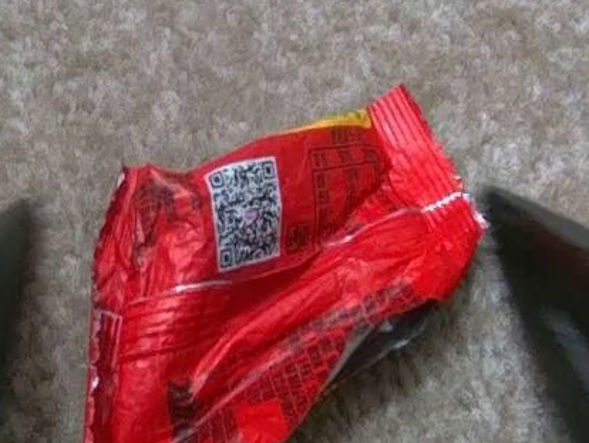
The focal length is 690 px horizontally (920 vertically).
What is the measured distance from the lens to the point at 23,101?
0.452ft

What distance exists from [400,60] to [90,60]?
0.217 ft

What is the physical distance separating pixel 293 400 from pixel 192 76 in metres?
0.062

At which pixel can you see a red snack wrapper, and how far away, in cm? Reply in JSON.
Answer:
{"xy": [256, 338], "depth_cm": 10.8}

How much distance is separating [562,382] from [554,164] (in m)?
0.040

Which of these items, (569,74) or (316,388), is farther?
(569,74)

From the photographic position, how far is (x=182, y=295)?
0.104 meters

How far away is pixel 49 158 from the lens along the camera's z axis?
13.3 centimetres

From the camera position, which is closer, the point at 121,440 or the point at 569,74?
the point at 121,440

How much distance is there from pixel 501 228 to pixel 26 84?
0.097m

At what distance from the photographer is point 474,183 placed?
0.465ft

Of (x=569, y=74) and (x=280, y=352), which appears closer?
(x=280, y=352)

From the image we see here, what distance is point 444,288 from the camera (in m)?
0.118

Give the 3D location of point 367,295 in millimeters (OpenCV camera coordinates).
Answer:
(11, 9, 113)

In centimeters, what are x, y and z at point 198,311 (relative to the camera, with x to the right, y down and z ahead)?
(-1.5, 1.1, 10.5)

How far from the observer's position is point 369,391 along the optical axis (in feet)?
0.405

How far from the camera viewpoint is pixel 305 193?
0.115 meters

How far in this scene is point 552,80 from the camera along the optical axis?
15.4 centimetres
